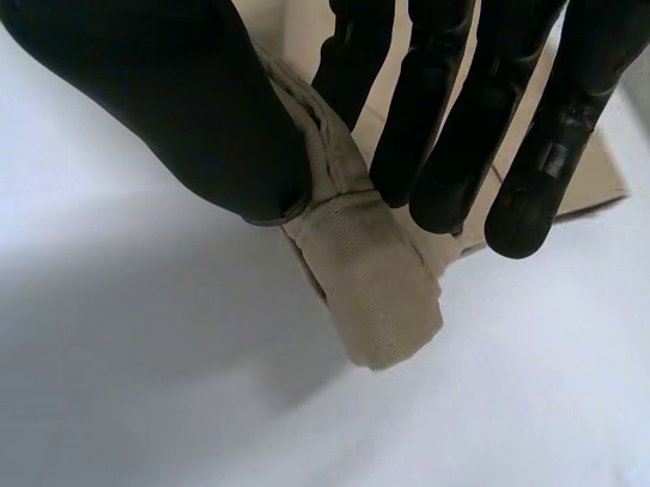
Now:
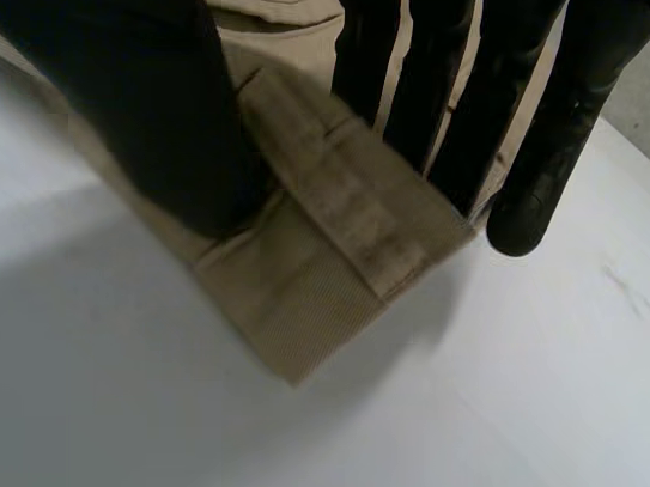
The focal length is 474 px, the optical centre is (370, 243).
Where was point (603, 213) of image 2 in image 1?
[648, 404]
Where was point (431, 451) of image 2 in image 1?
out of view
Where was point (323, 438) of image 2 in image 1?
out of view
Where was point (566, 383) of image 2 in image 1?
out of view
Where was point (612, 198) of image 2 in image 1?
out of view
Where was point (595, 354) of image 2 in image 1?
out of view
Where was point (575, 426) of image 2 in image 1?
out of view
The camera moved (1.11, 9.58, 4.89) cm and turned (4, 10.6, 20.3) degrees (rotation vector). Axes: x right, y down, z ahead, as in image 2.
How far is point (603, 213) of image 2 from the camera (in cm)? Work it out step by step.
Match in image 1: (648, 404)
Lens distortion: small
With the camera's turn undone = (648, 404) rotated by (-4, -10.6, -20.3) degrees = (586, 339)
Shift in y = 339 − 213 = 126 px
Pixels from centre = 339 − 243 = 96 px
Depth = (focal length × move down − pixels from centre × move ahead) ÷ shift = (474 × 9.58 − 96 × 4.89) ÷ 126 = (4540.92 − 469.44) ÷ 126 = 4071.48 ÷ 126 = 32.3 cm
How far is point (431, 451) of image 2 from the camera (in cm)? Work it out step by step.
Match in image 1: out of view, so can't triangulate
Depth ≈ 12.3 cm
